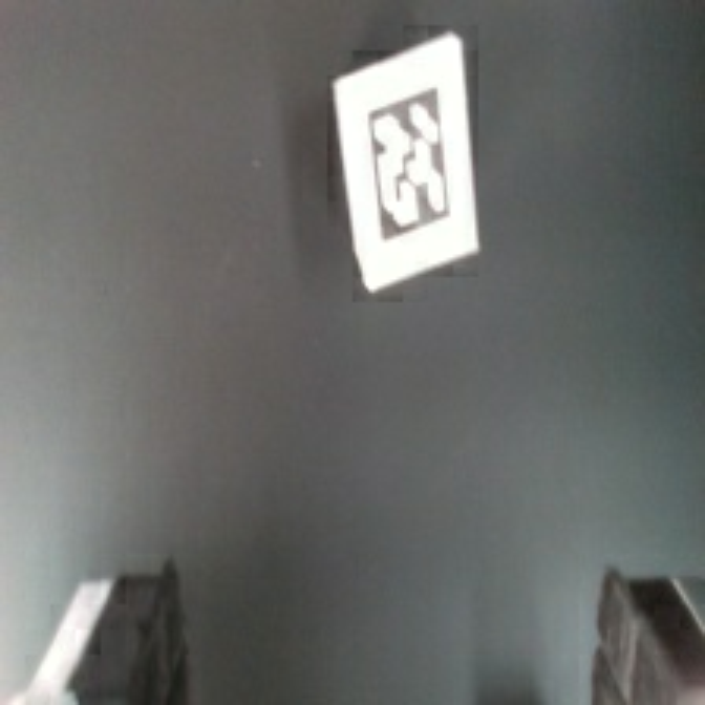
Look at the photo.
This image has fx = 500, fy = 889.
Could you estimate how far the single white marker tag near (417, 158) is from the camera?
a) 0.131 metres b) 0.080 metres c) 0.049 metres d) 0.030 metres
a)
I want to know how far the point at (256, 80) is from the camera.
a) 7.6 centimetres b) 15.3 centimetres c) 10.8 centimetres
b)
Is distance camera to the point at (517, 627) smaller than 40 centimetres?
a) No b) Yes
b)
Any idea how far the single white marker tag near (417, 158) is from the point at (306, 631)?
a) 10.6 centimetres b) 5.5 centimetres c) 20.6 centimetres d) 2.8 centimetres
a)
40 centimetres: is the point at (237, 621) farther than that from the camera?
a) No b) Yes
a)
